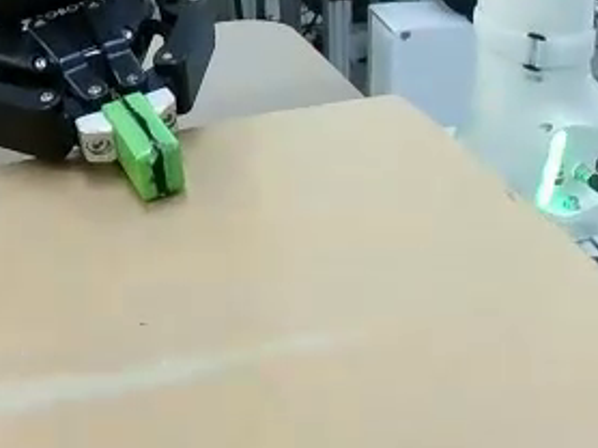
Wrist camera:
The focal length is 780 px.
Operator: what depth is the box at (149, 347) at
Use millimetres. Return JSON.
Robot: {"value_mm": 212}
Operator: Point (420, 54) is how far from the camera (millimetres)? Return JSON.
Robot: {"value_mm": 2072}
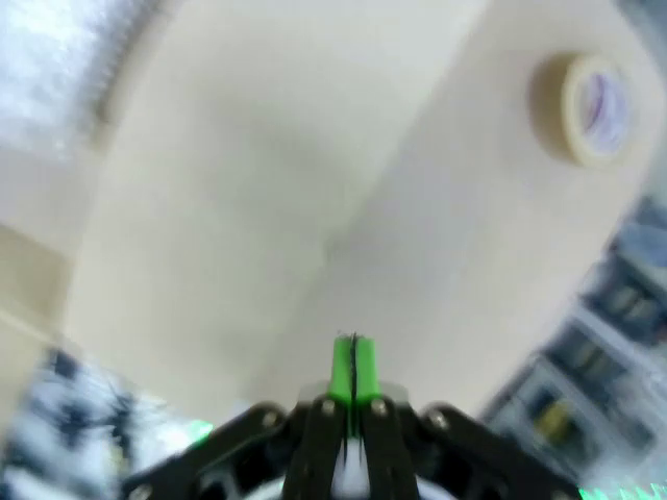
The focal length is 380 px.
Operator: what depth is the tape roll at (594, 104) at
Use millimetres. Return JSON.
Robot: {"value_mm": 300}
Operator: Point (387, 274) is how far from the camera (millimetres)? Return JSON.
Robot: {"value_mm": 334}
